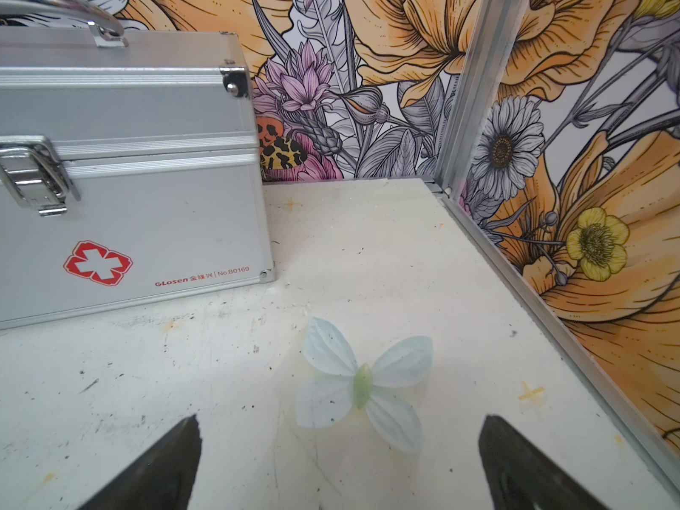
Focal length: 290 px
What's the sideways correction so the jaws line up with the red cross emblem located at column 92, row 262? Answer: Left: 7.0 in
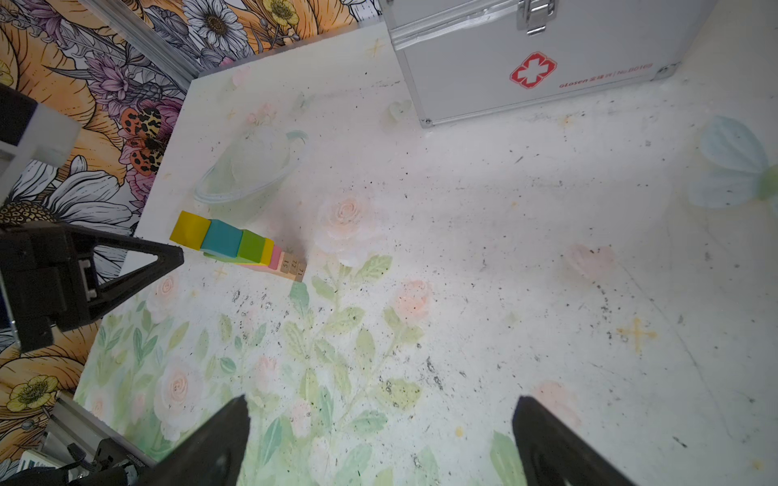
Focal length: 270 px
What's the sideways correction so the jaws line up with the red cross emblem located at column 539, row 66? Answer: Right: 6.2 in
